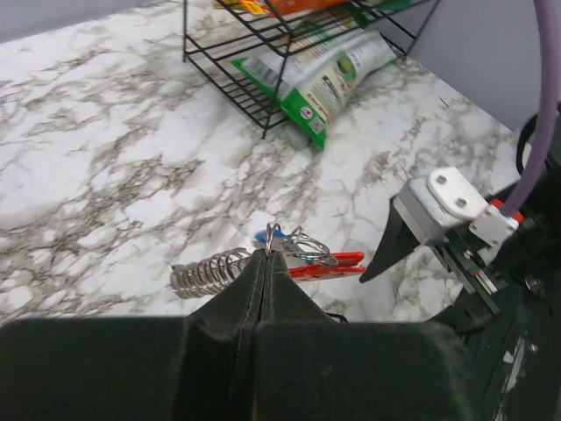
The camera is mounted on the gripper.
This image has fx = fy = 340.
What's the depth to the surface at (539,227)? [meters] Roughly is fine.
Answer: 0.25 m
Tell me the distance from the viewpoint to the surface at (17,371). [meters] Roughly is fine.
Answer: 0.03 m
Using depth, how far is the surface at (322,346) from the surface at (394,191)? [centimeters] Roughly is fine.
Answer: 53 cm
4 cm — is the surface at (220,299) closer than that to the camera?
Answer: no
